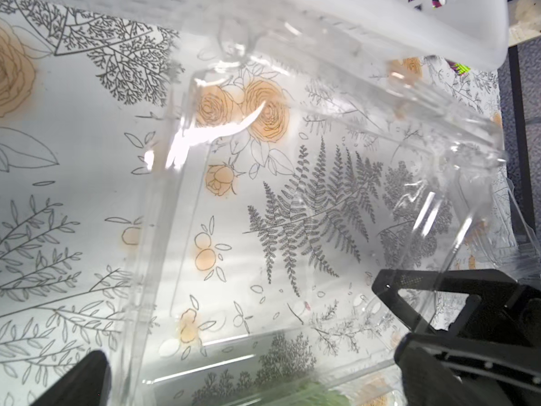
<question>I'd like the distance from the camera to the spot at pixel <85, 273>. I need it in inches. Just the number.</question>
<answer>5.3</answer>
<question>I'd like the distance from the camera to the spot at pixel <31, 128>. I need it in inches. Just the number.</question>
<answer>4.8</answer>
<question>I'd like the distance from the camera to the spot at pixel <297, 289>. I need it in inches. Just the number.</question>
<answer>8.5</answer>
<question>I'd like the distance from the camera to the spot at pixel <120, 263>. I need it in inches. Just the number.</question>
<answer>5.7</answer>
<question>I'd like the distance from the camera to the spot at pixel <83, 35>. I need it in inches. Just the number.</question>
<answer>5.3</answer>
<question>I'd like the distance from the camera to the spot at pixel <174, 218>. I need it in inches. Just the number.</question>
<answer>6.4</answer>
